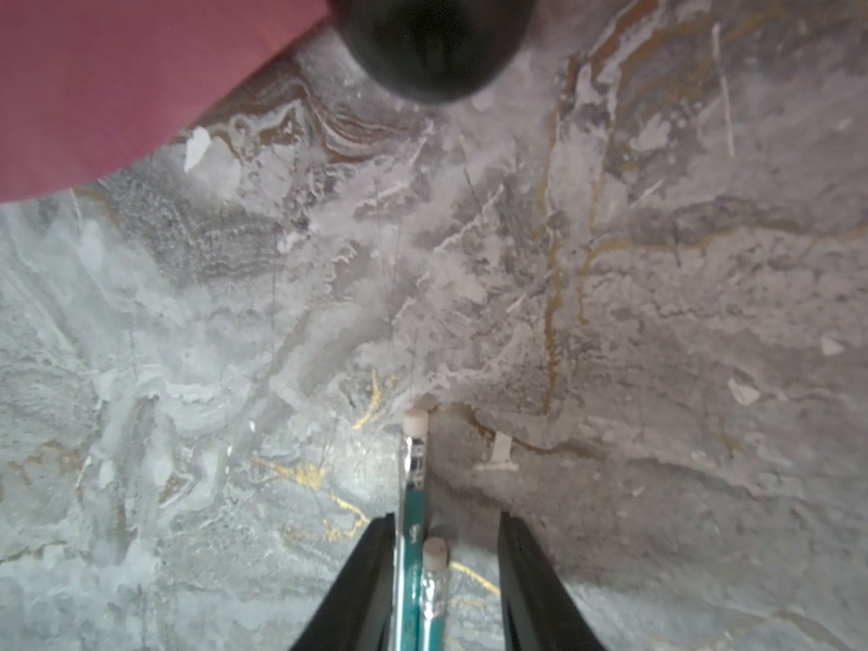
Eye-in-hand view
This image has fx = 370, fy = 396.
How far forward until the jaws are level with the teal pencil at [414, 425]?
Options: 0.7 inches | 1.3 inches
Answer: 0.7 inches
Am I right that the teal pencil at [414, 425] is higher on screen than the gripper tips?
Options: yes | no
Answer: yes
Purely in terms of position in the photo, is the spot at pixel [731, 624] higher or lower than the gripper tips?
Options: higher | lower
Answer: lower
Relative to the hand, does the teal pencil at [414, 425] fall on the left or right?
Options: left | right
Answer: left
